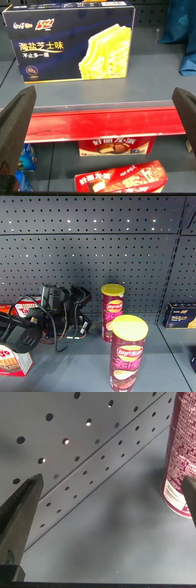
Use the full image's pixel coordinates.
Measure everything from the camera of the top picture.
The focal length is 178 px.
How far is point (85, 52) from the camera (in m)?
0.263
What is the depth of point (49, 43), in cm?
25.2
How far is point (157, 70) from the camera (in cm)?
30.3
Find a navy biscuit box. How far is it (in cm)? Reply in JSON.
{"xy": [69, 44], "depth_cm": 25.5}
